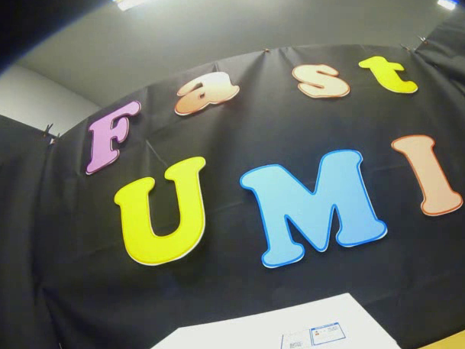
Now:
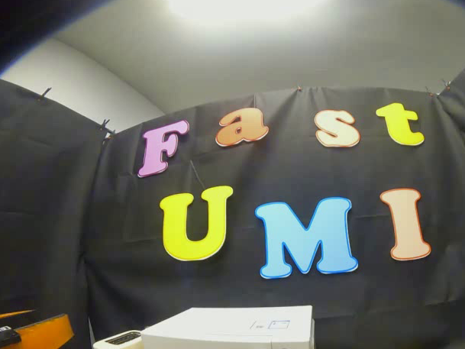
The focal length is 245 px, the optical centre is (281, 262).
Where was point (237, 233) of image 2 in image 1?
[221, 214]
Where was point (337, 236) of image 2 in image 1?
[353, 196]
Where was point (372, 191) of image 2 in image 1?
[381, 140]
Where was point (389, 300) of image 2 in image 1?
[435, 269]
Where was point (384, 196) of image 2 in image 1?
[396, 145]
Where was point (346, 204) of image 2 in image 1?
[355, 156]
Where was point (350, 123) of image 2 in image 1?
[334, 75]
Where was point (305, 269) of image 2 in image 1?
[321, 246]
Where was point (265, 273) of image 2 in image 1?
[269, 260]
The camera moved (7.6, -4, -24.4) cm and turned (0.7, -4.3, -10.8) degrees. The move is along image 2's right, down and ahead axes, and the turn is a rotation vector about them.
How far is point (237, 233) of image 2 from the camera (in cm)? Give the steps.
Match in image 1: (221, 214)
Lens distortion: too large to triangulate
Estimated depth ≈ 87.9 cm
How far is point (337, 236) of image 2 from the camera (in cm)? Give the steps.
Match in image 1: (353, 196)
Lens distortion: too large to triangulate
Estimated depth ≈ 83.4 cm
